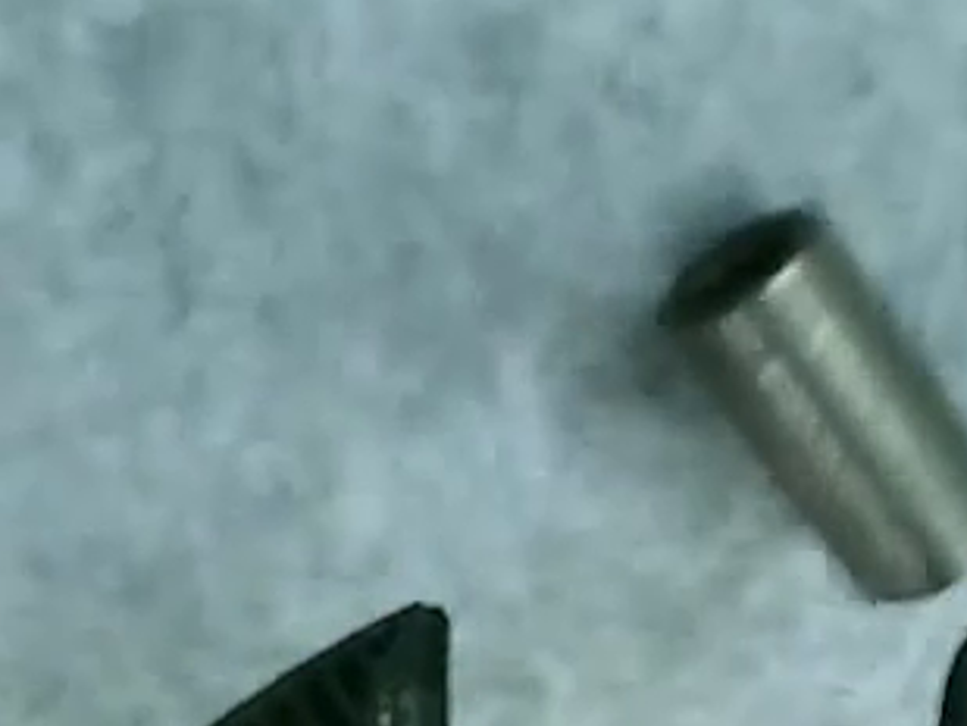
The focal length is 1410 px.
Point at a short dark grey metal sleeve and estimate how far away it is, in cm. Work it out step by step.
Pixel: (837, 411)
Opposite edges: (718, 240), (964, 575)
Size in pixels = sqrt((964 - 718)^2 + (575 - 240)^2) = 416 px
Physical size ≈ 3.8 cm
Depth = focal length * physical size / size in pixels = 1410 * 3.8 / 416 = 12.9 cm
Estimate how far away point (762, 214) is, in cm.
13.1
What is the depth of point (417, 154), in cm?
12.8
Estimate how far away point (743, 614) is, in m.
0.15
